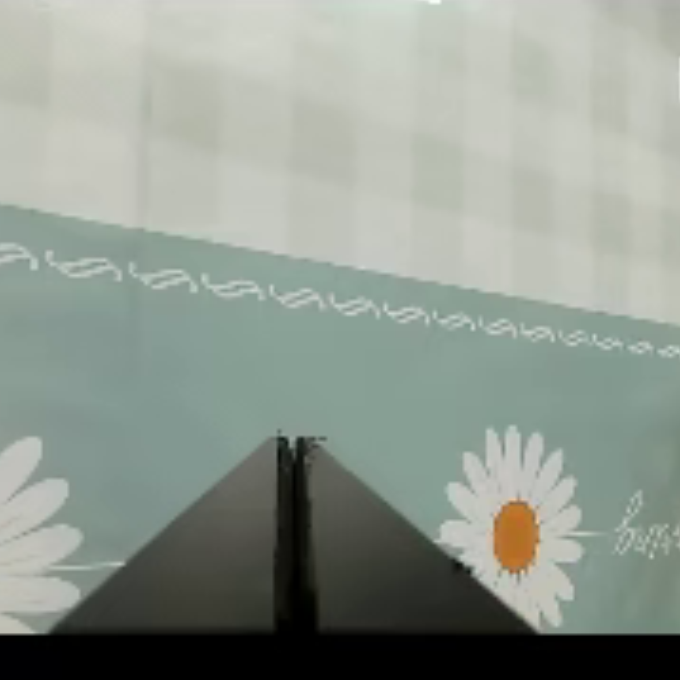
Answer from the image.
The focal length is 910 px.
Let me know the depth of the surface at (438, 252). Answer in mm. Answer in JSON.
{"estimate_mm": 477}
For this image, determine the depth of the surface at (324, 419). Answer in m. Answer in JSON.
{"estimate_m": 0.42}
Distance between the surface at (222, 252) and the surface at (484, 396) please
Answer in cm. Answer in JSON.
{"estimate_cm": 18}
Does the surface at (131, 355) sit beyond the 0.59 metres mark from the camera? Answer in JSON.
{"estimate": false}
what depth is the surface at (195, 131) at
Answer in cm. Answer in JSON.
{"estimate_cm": 38}
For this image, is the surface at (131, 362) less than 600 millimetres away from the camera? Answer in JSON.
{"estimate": true}
